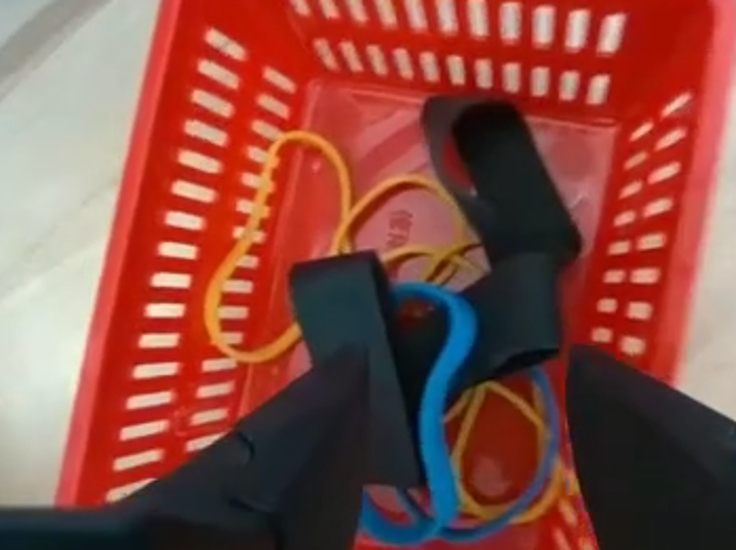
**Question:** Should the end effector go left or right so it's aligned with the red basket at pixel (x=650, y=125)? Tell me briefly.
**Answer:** To grasp the red basket at pixel (x=650, y=125), the jaws have to slide right.

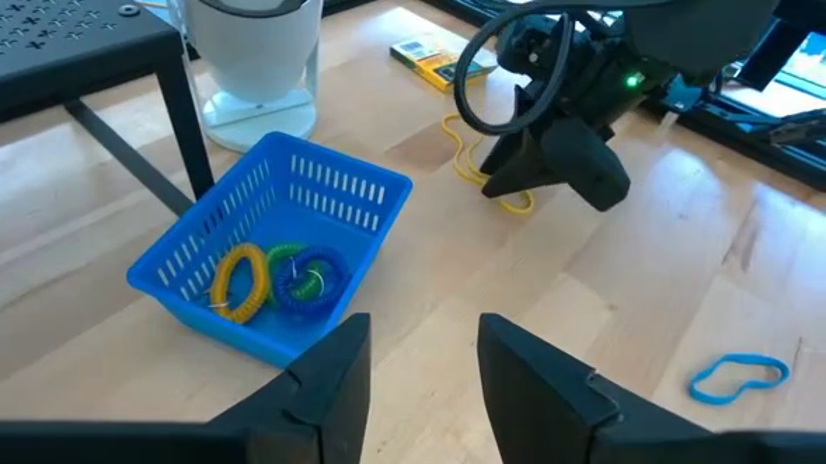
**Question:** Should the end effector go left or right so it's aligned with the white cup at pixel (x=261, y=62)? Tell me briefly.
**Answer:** To grasp the white cup at pixel (x=261, y=62), the jaws have to slide left.

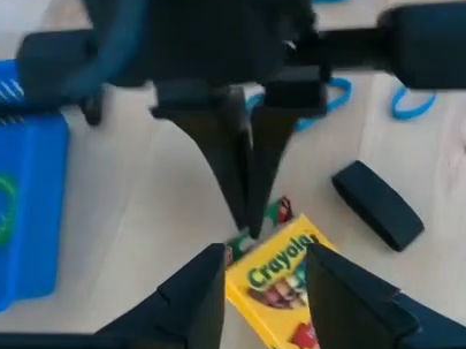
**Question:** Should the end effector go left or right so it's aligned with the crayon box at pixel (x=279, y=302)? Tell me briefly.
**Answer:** To grasp the crayon box at pixel (x=279, y=302), the jaws have to slide right.

